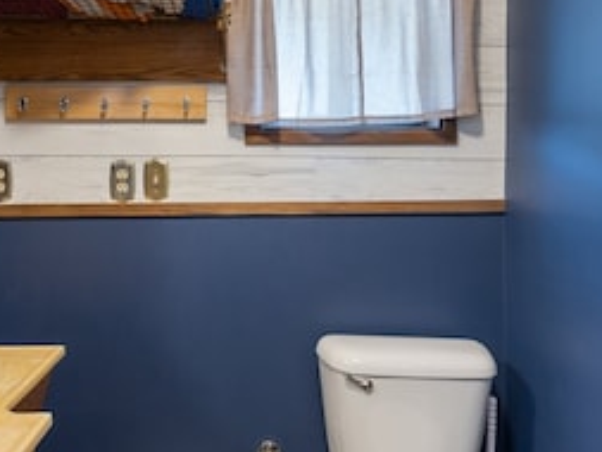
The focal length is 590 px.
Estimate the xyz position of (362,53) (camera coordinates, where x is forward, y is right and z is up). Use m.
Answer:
(1.79, 0.19, 0.55)

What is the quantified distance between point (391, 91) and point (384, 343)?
759 millimetres

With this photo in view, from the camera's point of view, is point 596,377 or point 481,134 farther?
point 481,134

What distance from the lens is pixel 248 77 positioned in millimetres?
1743

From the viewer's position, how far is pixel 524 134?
1777 millimetres

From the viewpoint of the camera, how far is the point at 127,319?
73.1 inches

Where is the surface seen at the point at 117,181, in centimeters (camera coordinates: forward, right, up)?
(179, -58, 15)

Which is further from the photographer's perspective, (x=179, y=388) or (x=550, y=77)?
(x=179, y=388)

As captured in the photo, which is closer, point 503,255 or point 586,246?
point 586,246

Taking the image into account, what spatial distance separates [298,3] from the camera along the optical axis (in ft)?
5.73

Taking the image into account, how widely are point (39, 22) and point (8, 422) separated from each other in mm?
1190

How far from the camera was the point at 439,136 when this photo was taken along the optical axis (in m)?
1.88

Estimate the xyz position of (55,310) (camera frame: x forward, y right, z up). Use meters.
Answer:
(1.83, -0.77, -0.25)

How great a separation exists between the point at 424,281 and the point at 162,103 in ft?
3.29

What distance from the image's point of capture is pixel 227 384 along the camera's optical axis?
1914 mm

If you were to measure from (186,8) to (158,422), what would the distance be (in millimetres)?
1282

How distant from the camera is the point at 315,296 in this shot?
190cm

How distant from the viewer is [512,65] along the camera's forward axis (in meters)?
1.83

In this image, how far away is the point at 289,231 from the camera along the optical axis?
1.87 metres

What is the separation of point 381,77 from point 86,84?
0.92 meters

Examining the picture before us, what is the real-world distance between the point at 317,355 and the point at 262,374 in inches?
8.1
